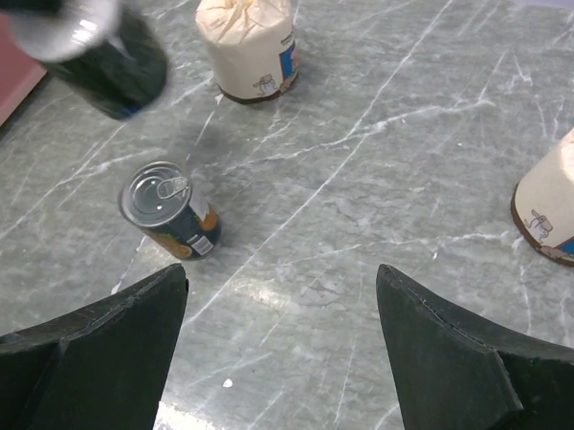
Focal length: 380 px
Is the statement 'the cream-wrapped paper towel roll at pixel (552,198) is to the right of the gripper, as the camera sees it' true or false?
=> true
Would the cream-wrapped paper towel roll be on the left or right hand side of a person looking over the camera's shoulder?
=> right
